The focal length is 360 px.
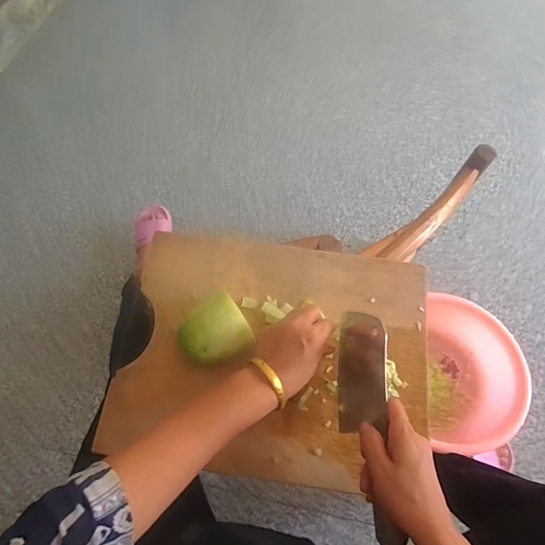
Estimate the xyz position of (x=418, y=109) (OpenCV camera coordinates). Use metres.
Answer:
(0.503, -0.563, 1.241)

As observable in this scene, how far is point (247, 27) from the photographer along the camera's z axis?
1.542m

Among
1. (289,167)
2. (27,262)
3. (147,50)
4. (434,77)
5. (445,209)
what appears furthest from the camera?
(147,50)

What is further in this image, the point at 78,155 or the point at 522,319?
the point at 78,155

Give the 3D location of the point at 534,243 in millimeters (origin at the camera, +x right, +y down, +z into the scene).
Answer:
(715, -79, 982)

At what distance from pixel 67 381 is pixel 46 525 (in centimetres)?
69.5

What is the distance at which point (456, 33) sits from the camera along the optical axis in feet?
4.713

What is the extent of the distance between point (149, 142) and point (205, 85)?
1.079 ft

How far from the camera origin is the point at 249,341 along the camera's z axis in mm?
430

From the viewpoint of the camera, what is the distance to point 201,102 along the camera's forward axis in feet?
4.314

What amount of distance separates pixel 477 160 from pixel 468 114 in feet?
2.216

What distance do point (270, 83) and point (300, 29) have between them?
35.7 cm

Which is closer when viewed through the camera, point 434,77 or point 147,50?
point 434,77

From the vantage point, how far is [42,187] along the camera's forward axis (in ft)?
3.725

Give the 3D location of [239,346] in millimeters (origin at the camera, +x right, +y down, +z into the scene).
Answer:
(-39, 87, 424)

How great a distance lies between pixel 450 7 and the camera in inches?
61.55

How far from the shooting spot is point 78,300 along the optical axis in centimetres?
93.6

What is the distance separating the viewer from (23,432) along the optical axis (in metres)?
0.790

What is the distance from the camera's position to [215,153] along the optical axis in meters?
1.180

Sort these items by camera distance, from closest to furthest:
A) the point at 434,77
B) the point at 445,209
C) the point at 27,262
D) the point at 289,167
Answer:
the point at 445,209 < the point at 27,262 < the point at 289,167 < the point at 434,77

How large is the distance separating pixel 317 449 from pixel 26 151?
135.7 cm

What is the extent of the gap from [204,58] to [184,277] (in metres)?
1.274

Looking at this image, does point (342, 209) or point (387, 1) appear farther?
point (387, 1)
